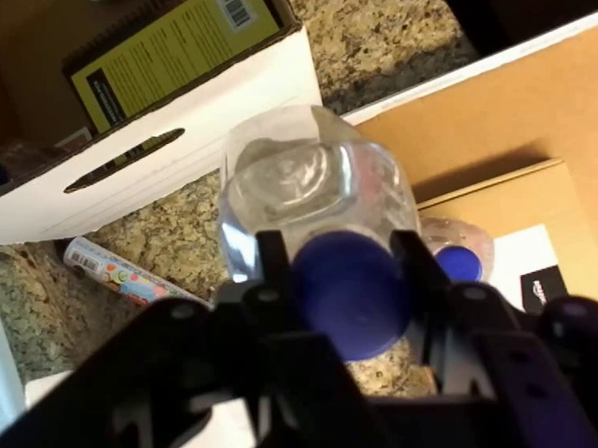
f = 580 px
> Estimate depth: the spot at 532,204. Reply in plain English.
The estimated depth of the spot at 532,204 from the camera is 56.2 centimeters.
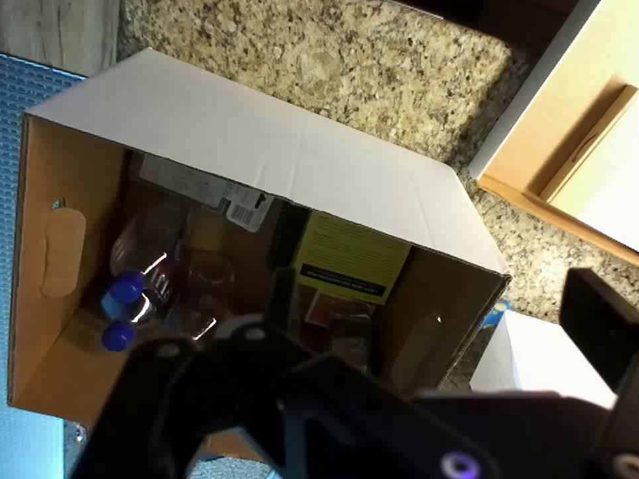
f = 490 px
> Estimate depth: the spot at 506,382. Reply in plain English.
The estimated depth of the spot at 506,382 from the camera is 64.6 centimeters.
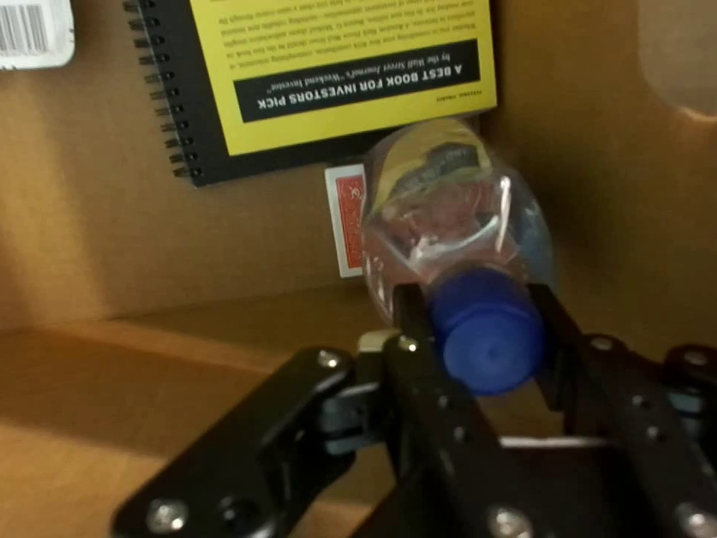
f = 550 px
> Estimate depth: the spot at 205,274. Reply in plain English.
The estimated depth of the spot at 205,274 from the camera is 33.5 centimeters.
